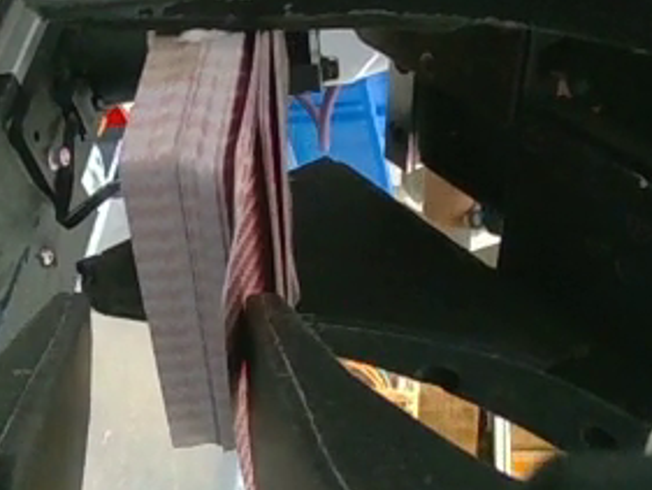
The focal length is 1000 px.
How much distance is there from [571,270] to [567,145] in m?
0.027

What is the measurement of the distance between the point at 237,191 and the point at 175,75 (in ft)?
0.080

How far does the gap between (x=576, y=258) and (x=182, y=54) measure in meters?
0.091

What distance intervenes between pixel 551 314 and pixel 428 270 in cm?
2.6

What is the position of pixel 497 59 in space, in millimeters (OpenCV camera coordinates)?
(33, -37, 203)

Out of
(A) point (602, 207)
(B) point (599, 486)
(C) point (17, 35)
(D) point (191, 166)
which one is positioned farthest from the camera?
(C) point (17, 35)

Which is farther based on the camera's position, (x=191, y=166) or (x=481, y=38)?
(x=481, y=38)

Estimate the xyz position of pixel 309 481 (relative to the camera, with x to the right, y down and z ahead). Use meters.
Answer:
(-0.002, 0.018, 0.080)

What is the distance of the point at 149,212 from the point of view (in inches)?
5.62

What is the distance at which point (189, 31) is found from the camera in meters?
0.166

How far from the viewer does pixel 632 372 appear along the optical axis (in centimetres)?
20.3

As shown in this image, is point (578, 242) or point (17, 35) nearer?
point (578, 242)

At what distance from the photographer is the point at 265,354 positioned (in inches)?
4.72

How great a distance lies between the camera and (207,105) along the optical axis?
0.488ft

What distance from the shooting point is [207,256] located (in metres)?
0.145

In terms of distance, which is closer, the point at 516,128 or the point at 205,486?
the point at 516,128

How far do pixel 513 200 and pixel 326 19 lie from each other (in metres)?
0.066

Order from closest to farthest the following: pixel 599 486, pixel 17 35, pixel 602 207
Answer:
pixel 599 486, pixel 602 207, pixel 17 35

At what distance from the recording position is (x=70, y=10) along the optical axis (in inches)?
6.47

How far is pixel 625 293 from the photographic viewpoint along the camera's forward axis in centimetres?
20.1

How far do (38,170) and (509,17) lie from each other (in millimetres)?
396

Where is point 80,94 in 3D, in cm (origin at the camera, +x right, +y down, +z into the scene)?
(-13.8, -8.4, 54.2)

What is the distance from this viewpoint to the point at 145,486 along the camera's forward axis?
2.129 feet
